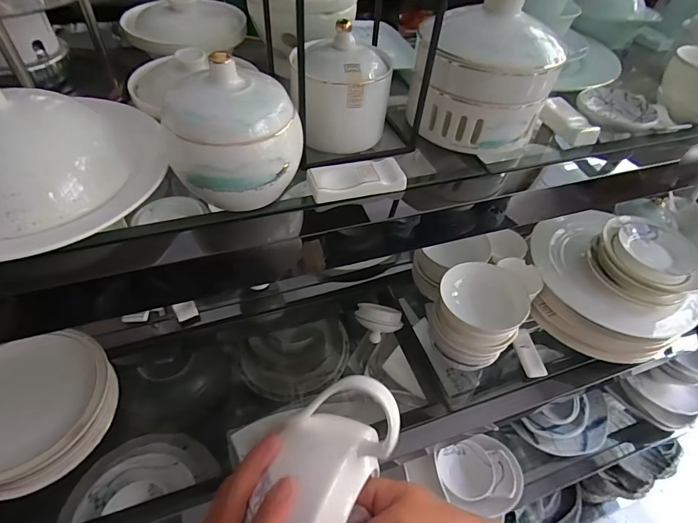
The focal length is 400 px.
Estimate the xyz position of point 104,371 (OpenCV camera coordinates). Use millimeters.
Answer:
(-323, 146, 533)

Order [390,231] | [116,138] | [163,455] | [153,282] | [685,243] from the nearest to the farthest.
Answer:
[116,138] < [685,243] < [163,455] < [153,282] < [390,231]

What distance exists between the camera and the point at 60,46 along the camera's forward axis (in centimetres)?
42.0

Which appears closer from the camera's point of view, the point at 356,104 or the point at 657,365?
the point at 356,104

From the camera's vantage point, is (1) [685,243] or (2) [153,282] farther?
(2) [153,282]

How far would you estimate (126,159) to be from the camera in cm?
32.6

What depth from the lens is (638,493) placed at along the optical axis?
3.903 feet

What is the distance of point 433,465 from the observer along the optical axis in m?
0.701

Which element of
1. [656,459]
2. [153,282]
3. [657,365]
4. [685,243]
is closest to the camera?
[685,243]

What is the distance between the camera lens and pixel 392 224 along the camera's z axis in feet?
6.637

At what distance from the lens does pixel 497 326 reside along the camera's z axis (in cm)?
54.5

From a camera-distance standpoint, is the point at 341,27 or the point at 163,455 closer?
the point at 341,27

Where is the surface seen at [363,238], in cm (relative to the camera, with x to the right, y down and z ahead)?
(7.1, -11.2, 194.0)

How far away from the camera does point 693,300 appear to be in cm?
64.5

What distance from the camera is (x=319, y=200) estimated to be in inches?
13.54

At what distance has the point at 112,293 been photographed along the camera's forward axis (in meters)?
1.645

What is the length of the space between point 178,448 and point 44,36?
732mm

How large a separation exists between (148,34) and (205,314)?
17.96 inches

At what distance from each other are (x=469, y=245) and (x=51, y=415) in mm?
627

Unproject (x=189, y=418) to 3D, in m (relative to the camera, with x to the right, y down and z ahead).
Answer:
(-0.389, 0.383, 0.982)

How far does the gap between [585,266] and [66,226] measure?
27.51 inches

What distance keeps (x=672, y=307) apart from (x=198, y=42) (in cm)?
78.8

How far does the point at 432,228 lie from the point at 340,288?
1.365 metres
